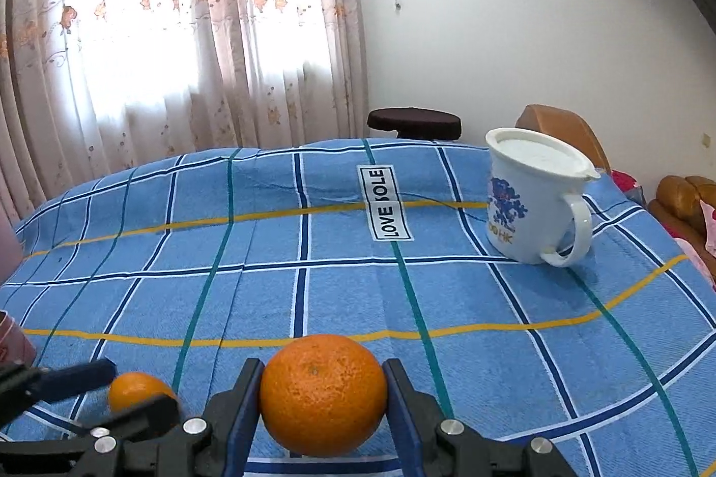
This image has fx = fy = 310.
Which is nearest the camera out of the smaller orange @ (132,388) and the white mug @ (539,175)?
The smaller orange.
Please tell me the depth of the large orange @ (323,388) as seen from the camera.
The large orange @ (323,388) sits about 9.3 centimeters away.
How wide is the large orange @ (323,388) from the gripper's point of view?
Maybe 4.3 centimeters.
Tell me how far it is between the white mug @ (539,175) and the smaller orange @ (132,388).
Just about 28.5 centimeters.
